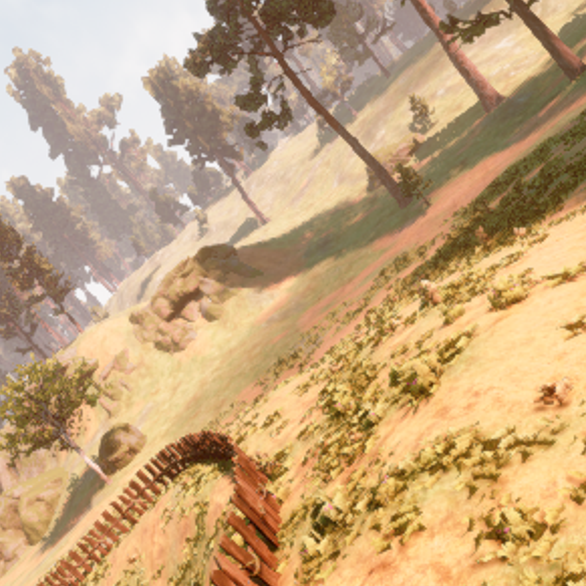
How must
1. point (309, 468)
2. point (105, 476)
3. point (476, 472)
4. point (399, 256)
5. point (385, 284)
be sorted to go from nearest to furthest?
point (476, 472) < point (309, 468) < point (385, 284) < point (399, 256) < point (105, 476)

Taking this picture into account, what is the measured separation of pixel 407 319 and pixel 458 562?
8.99 metres

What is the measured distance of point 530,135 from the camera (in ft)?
137

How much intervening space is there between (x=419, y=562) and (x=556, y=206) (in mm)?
16522

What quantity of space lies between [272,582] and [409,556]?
127 inches

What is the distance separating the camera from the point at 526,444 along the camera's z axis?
27.6ft

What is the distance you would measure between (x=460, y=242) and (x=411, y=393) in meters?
18.8

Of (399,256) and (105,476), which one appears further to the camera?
(105,476)

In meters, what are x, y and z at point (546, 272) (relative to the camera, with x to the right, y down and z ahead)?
(5.00, -0.26, 13.83)

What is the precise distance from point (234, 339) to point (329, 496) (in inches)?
1609

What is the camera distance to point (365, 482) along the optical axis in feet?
33.3

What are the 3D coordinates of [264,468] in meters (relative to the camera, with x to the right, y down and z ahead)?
(-0.69, 4.28, 15.12)

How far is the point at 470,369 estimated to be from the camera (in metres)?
10.8

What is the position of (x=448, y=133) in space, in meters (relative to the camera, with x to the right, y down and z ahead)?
(12.84, -12.95, 59.98)

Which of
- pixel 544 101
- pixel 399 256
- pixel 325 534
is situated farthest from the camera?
pixel 544 101

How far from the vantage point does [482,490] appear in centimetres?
811

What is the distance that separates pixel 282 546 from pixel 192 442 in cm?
976

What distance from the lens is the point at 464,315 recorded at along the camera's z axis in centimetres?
1351

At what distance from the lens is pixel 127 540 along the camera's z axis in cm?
2220

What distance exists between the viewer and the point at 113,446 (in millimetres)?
43542

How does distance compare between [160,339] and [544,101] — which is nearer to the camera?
[544,101]

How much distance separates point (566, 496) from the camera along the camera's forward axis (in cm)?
728

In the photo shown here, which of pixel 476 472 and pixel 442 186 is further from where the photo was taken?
pixel 442 186
